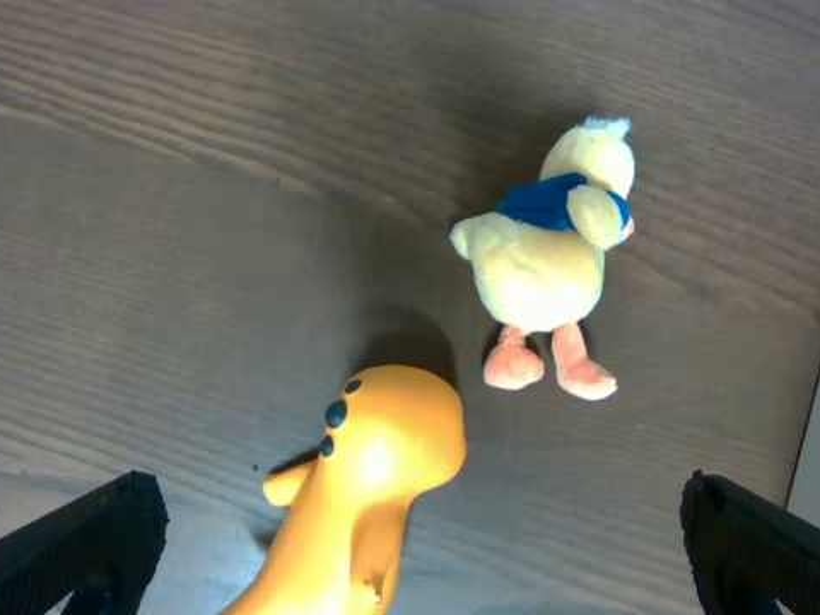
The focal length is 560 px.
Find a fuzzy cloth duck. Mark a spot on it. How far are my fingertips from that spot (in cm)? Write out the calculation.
Where the fingertips would meet: at (412, 504), depth ~ 9.5 cm
Fuzzy cloth duck: at (533, 245), depth ~ 26.0 cm
Ahead = object depth - fingertip depth = 26.0 - 9.5 = 16.5 cm
Right of the fingertips ~ 5.5 cm
Down from the fingertips ~ -6.3 cm
Distance = sqrt(ahead**2 + right**2 + down**2) = sqrt(16.5**2 + 5.5**2 + (-6.3)**2) = 18.5 cm
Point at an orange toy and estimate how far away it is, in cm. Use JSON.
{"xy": [392, 451], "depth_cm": 24.2}
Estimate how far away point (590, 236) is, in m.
0.251
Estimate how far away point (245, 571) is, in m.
0.288
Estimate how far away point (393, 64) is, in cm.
34.0
